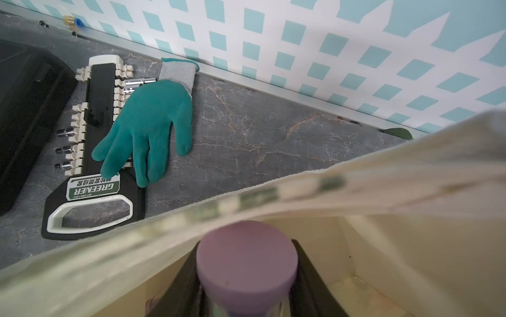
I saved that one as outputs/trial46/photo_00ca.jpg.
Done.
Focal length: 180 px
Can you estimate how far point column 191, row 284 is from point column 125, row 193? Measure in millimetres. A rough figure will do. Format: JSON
{"result_mm": 243}

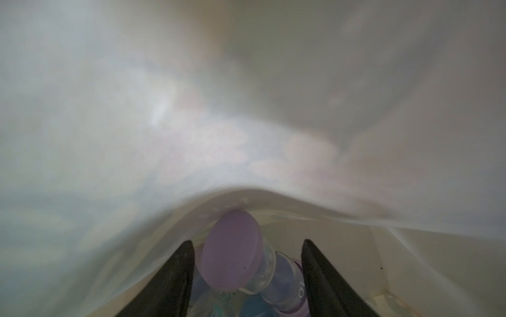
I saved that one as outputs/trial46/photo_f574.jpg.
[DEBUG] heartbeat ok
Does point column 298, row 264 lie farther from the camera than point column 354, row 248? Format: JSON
{"result": false}

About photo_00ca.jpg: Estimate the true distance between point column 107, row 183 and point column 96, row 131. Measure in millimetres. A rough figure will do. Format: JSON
{"result_mm": 83}

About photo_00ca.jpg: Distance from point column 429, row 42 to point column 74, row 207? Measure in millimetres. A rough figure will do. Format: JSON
{"result_mm": 518}

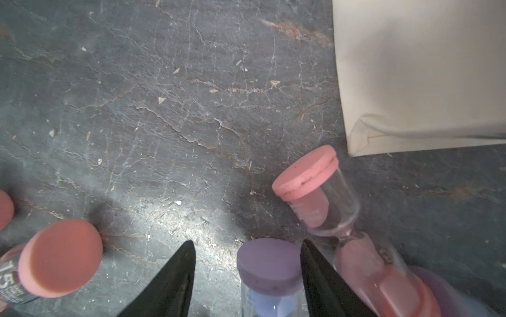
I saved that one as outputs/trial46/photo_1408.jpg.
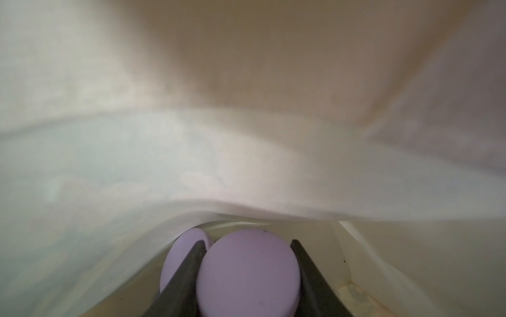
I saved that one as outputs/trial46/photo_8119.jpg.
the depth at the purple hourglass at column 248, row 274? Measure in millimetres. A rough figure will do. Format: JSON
{"result_mm": 69}

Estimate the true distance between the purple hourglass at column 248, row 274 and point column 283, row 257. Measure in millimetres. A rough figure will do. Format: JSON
{"result_mm": 17}

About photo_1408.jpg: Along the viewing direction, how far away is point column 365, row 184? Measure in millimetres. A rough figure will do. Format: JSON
{"result_mm": 128}

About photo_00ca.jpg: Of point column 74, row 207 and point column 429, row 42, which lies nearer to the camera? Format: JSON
{"result": "point column 429, row 42"}

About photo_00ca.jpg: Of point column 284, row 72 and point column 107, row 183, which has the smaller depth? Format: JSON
{"result": "point column 107, row 183"}

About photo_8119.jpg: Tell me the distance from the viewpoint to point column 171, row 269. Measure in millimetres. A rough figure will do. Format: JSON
{"result_mm": 126}

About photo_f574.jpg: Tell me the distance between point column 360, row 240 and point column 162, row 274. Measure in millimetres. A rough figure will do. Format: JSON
{"result_mm": 214}

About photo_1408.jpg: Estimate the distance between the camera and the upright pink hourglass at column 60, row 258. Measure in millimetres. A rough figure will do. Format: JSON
{"result_mm": 110}

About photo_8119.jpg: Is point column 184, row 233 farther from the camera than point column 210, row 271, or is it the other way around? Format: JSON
{"result": "point column 184, row 233"}

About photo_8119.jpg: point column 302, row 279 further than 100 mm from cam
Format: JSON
{"result": false}

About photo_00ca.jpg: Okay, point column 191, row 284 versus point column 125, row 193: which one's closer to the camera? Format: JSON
{"result": "point column 191, row 284"}

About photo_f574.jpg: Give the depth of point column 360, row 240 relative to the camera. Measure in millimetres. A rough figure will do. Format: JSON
{"result_mm": 203}

